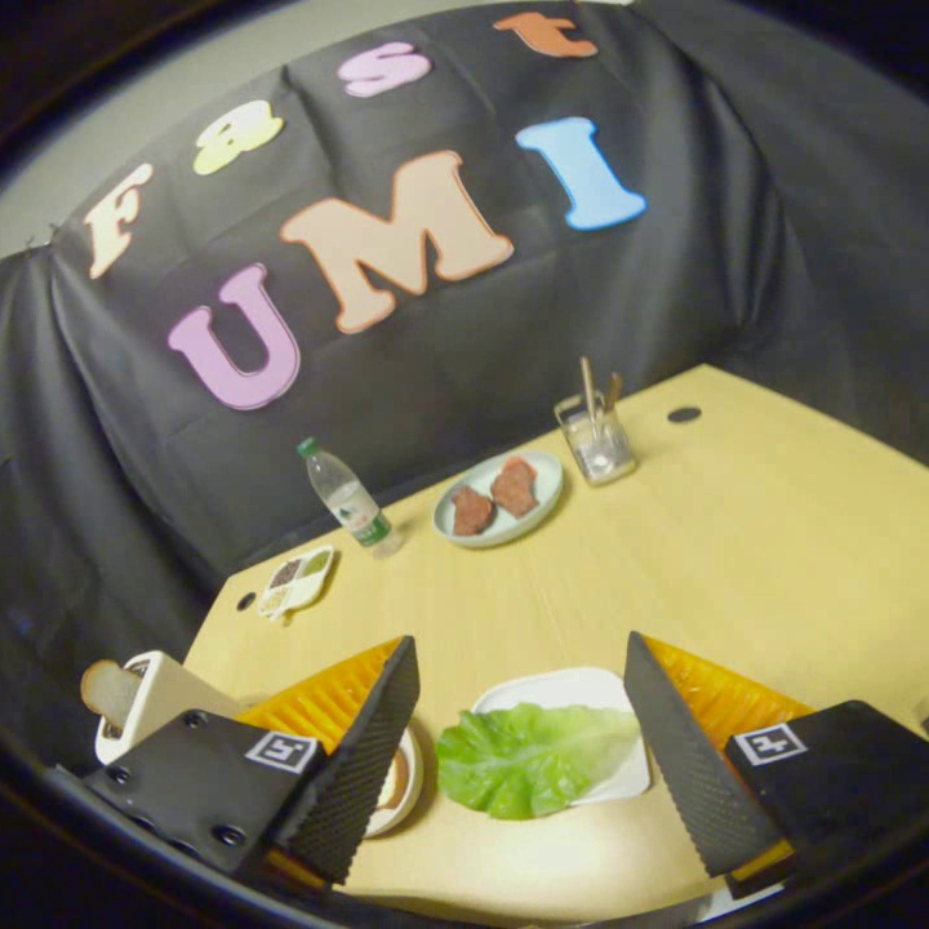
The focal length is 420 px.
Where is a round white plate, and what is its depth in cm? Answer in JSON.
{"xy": [509, 527], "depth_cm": 52.7}
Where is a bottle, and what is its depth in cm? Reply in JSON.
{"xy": [337, 485], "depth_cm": 56.9}
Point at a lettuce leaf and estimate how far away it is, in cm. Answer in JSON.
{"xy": [525, 756], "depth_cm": 25.2}
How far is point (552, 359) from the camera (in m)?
0.82
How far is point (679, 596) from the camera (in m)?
0.36
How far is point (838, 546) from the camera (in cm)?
31.9
